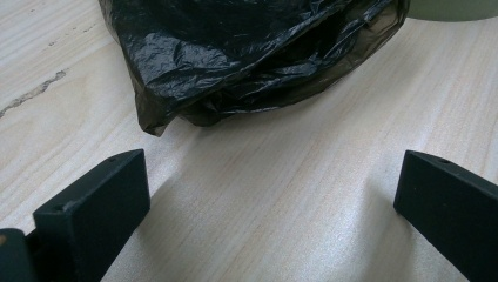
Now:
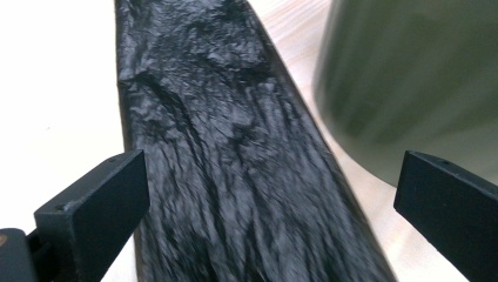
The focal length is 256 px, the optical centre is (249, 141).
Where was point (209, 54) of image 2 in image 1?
out of view
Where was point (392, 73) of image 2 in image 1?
out of view
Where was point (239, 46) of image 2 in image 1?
out of view
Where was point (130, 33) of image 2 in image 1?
out of view
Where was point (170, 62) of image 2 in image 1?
out of view
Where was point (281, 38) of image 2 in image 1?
out of view
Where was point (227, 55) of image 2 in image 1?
out of view
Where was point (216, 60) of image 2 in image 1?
out of view
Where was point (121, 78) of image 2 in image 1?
out of view
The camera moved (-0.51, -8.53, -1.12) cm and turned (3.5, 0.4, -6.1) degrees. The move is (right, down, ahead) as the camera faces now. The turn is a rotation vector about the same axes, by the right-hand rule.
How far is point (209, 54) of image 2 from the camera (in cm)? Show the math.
In image 1: out of view, so can't triangulate
Estimated depth ≈ 21.1 cm
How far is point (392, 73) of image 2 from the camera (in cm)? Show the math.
In image 1: out of view, so can't triangulate
Estimated depth ≈ 11.2 cm
